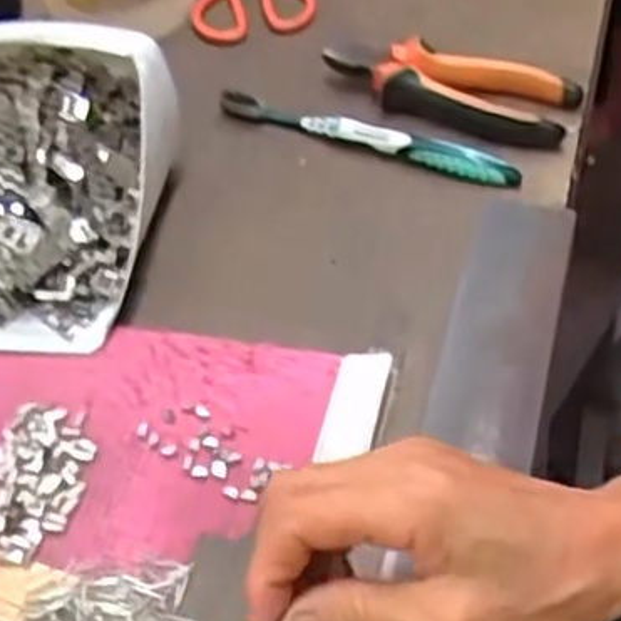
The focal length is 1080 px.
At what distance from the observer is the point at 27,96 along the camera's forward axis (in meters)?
0.560

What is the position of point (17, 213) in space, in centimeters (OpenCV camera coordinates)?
(-14.5, -4.8, 53.5)

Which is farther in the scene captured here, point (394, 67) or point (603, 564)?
point (394, 67)

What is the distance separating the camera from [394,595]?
0.352 metres

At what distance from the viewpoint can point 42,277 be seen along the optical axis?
0.521 metres

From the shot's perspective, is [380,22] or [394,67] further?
[380,22]

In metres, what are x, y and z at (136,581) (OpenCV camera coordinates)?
(-0.067, 0.103, 0.424)

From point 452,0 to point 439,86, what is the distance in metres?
0.139

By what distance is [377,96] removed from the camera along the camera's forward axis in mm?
629

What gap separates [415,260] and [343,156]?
97mm

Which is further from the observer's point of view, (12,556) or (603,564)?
(12,556)

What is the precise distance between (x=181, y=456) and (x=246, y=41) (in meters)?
0.341

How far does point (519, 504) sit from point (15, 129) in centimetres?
33.7

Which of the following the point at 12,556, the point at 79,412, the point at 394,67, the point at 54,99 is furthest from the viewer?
the point at 394,67

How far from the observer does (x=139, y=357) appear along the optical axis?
0.504m

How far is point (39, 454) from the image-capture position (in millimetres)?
467

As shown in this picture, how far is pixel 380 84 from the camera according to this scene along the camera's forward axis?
2.054 feet

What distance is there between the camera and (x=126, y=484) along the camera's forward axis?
45.7 centimetres

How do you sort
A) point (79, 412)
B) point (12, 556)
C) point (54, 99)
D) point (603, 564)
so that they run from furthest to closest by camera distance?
point (54, 99)
point (79, 412)
point (12, 556)
point (603, 564)

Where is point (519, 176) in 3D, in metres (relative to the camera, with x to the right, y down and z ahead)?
(0.111, -0.071, 0.566)

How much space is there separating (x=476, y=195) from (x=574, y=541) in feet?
0.858

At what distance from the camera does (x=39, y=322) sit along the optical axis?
0.520 m

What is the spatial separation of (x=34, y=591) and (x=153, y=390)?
0.333 ft
